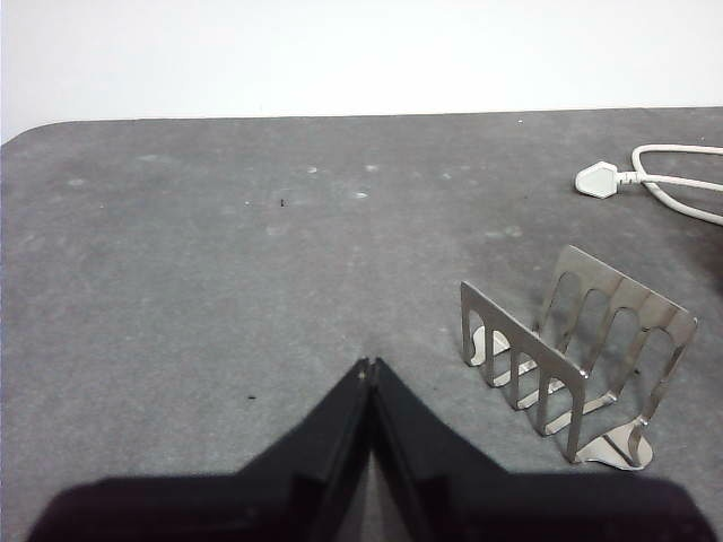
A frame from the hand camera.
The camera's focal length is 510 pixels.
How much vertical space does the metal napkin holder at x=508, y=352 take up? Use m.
roughly 0.065 m

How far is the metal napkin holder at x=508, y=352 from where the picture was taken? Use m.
roughly 0.316 m

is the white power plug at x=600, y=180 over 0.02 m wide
yes

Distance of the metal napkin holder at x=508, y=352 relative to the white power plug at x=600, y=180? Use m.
roughly 0.272 m

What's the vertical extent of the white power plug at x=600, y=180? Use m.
roughly 0.025 m

